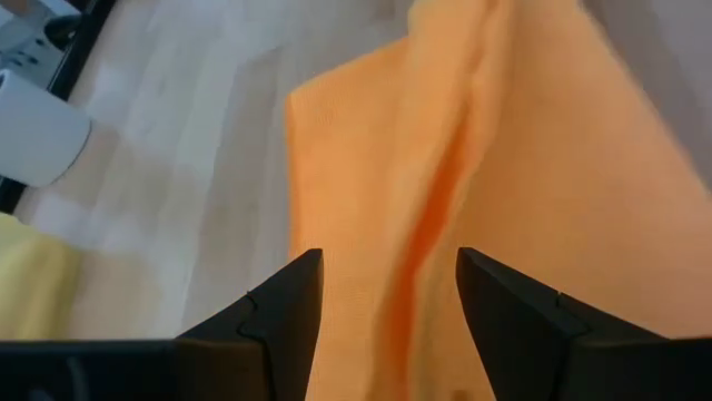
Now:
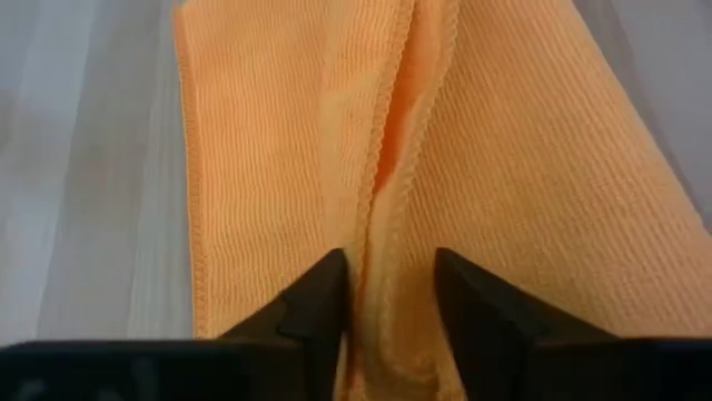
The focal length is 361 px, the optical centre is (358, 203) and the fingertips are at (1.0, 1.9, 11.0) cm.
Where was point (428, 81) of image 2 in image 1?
[472, 160]
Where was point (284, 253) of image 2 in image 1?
[360, 297]
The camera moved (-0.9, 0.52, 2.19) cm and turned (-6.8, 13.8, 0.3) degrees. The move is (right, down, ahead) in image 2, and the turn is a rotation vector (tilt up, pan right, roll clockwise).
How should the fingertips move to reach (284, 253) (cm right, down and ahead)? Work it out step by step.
In image 1: (360, 297)
Lens distortion: small
Without the rotation = (360, 297) rotated by (6.8, -13.8, -0.3) degrees = (273, 254)
Shift in x = 273 − 284 = -11 px
Pixels from centre = 273 − 358 = -85 px
Depth = (focal length × move right − pixels from centre × move ahead) / shift = (361 × (-0.9) − (-85) × 2.19) / (-11) = (-324.9 − (-186.15)) / (-11) = -138.75 / (-11) = 12.6 cm
Right of the camera = (x − centre x) × depth / focal length = (284 − 358) × 12.6 / 361 = -2.6 cm
Down from the camera = (y − centre y) × depth / focal length = (253 − 203) × 12.6 / 361 = 1.7 cm
From the fingertips = (right, down, depth) − fingertips = (-2.6, 1.7, 12.6) − (1.0, 1.9, 11.0) = (-3.6, -0.2, 1.6) cm
Is that point where the fingertips would close? no
